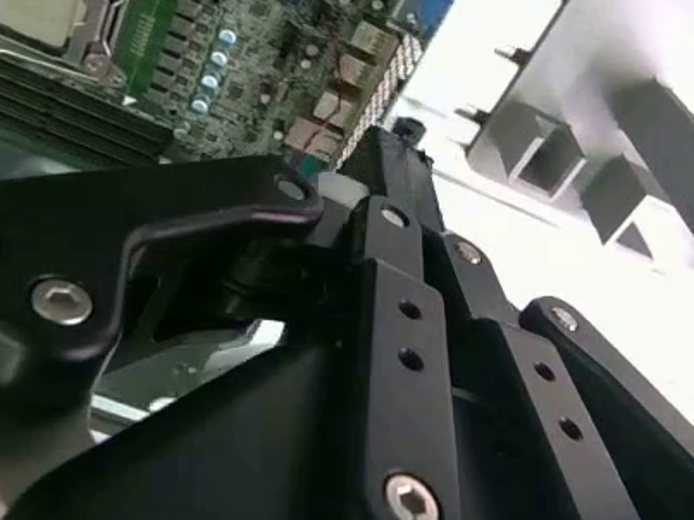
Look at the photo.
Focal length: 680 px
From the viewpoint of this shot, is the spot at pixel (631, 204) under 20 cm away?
no

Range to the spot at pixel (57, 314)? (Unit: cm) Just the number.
7.0

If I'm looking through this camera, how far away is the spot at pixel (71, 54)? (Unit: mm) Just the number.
332

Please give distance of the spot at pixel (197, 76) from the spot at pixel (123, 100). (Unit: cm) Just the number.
4.4

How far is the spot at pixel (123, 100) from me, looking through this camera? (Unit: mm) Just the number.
353

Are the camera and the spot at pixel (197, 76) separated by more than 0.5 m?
no

